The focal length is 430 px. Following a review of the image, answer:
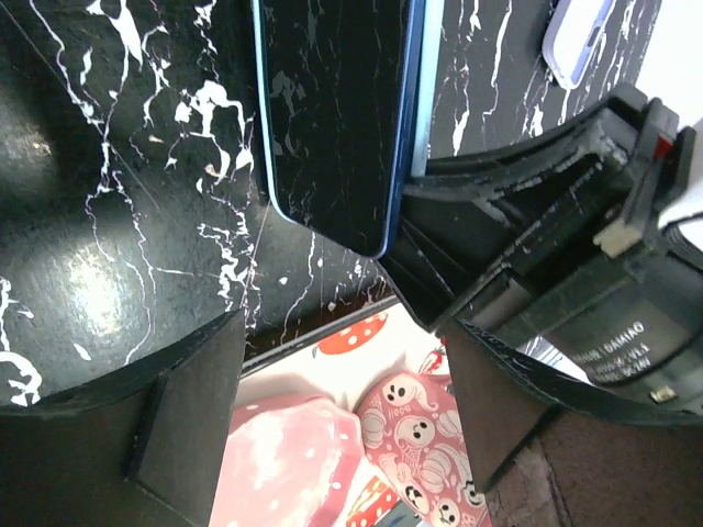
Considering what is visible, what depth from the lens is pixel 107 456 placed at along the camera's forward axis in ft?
0.21

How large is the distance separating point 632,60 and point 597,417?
1.928ft

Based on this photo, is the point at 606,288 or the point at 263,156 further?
the point at 263,156

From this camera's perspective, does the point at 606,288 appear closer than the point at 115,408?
No

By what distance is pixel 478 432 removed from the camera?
4.35 inches

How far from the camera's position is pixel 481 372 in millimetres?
107

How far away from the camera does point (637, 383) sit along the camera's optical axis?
0.14m

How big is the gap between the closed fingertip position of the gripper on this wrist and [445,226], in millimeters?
52

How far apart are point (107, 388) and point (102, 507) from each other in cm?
2.1

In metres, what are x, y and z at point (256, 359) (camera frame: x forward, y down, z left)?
(0.229, 0.049, 0.052)

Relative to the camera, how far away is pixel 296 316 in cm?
26.0

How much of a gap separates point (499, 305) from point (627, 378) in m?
0.05

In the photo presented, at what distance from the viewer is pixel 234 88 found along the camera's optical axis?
0.18m

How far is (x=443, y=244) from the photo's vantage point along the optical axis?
0.544 feet

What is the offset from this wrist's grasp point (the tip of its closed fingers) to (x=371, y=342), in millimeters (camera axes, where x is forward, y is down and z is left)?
(173, 37, -16)

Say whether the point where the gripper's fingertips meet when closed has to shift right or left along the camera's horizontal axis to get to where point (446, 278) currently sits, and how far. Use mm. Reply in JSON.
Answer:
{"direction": "right", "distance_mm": 38}

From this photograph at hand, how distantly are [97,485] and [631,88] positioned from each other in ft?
0.56

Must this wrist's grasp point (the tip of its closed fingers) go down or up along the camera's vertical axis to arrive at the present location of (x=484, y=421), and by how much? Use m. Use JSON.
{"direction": "down", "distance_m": 0.019}

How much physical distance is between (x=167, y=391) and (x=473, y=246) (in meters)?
0.11

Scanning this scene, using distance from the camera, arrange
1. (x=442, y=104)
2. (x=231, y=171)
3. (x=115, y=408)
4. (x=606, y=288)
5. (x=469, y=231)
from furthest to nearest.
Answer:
(x=442, y=104) → (x=231, y=171) → (x=469, y=231) → (x=606, y=288) → (x=115, y=408)

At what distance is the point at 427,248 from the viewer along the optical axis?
17.0 cm

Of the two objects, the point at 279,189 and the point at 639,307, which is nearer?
the point at 639,307

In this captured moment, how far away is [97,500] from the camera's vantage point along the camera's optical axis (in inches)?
2.58

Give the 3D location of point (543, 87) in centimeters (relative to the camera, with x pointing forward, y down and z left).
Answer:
(37.1, -15.8, -16.6)

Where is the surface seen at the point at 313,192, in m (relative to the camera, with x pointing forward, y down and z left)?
(0.189, -0.033, 0.017)

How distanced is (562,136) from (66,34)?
0.17m

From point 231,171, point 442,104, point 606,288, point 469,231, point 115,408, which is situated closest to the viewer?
point 115,408
